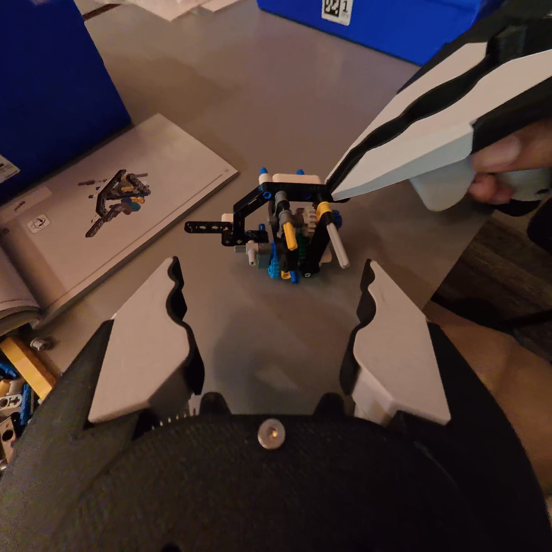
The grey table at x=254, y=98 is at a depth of 25.8 cm.
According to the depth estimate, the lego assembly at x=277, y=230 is 13.6 cm from the camera.
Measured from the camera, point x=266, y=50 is 29.4 cm away.
